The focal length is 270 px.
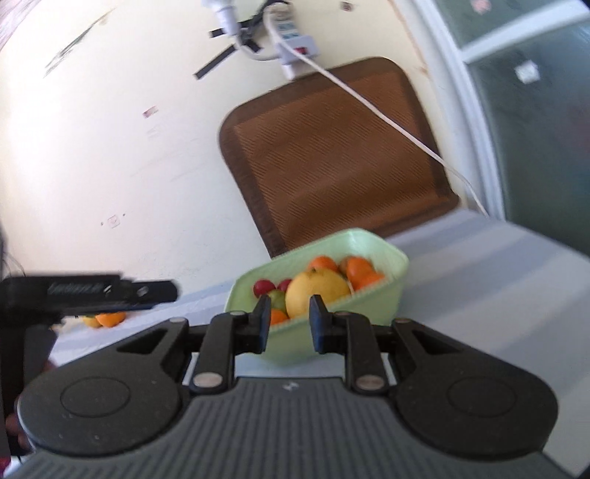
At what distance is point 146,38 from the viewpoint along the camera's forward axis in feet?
1.430

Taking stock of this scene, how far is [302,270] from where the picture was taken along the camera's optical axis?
361mm

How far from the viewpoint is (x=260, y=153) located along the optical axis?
1.563 feet

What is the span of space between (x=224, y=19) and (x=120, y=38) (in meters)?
0.324

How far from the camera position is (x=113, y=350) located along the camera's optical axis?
0.202 ft

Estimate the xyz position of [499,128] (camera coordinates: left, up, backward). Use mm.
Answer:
(-360, 183, -335)

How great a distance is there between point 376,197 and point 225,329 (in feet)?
1.527

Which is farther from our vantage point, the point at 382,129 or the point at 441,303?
the point at 382,129

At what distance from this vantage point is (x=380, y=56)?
0.434m

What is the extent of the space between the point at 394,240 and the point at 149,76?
1.909 ft

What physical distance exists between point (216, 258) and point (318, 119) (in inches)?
13.49

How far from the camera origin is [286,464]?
1.33 inches

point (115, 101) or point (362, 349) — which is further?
point (115, 101)

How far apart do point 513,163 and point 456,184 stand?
0.502 ft

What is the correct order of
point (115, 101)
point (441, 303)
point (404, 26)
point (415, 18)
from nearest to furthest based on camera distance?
point (441, 303) < point (415, 18) < point (404, 26) < point (115, 101)

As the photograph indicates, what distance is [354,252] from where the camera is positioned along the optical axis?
13.39 inches

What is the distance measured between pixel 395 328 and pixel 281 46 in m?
0.456

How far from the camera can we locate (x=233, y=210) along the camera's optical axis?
20.99 inches

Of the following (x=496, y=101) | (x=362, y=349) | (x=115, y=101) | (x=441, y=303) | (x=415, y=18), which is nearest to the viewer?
(x=362, y=349)

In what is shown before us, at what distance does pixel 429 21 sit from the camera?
1.094ft

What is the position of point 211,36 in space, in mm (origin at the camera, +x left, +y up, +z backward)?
(155, 408, -434)

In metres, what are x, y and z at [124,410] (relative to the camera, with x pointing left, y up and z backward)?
(0.033, -0.036, -0.041)

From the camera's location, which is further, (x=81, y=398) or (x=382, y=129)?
(x=382, y=129)
